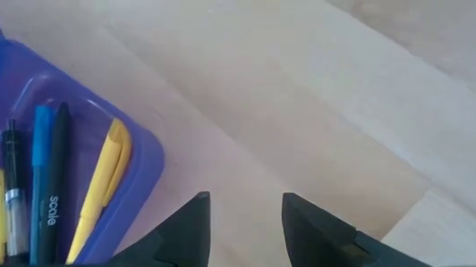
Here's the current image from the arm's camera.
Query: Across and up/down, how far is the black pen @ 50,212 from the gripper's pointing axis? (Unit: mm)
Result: Shift 119 millimeters left and 39 millimeters down.
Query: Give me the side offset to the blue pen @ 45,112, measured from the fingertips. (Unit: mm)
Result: Probably 130 millimeters left.
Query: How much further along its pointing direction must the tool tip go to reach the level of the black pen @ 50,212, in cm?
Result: That'd be 6.5 centimeters.
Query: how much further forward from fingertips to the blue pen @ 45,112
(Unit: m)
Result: Roughly 0.100 meters ahead of the tips.
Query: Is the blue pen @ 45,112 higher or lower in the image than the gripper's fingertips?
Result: The blue pen @ 45,112 is higher in the image.
